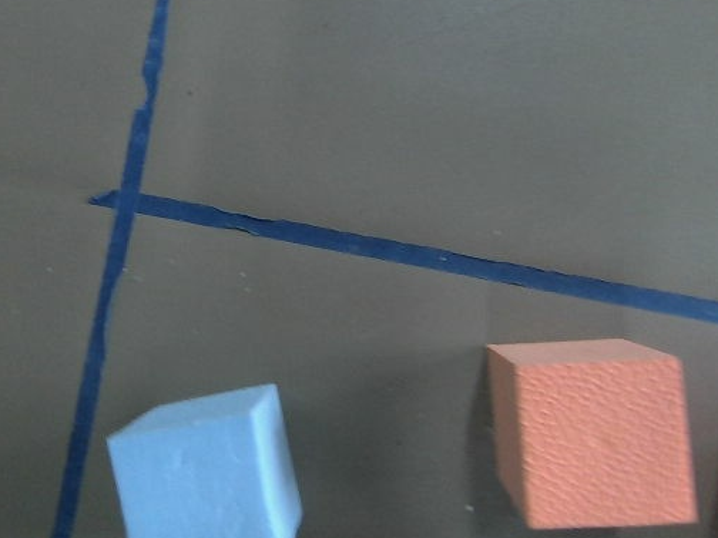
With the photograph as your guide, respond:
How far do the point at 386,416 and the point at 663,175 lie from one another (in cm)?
16.9

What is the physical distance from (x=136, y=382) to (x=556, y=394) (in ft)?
0.64

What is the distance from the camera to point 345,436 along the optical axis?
315 mm

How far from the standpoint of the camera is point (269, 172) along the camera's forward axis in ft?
1.03

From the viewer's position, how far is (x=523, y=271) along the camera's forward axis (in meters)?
0.31

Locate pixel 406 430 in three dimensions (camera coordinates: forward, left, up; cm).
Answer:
(31.3, -2.2, -7.5)

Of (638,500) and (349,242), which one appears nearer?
(638,500)

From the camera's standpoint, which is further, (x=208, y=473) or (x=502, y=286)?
(x=502, y=286)

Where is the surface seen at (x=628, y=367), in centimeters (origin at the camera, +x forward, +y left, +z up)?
(24.9, -9.9, -3.6)

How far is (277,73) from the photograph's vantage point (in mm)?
313

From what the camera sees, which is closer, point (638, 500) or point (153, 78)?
point (638, 500)

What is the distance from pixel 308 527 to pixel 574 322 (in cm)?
15.7

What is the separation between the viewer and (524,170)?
1.014 ft

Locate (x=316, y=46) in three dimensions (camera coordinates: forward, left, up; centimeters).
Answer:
(31.2, 2.0, 10.7)

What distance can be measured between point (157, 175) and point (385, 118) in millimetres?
114

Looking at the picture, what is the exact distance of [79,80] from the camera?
317 millimetres

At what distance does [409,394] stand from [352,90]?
147 mm

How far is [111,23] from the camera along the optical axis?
0.32 meters

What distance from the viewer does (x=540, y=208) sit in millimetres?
309

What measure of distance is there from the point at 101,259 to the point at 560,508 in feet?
0.76

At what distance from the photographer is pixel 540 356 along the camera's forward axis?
10.58 inches
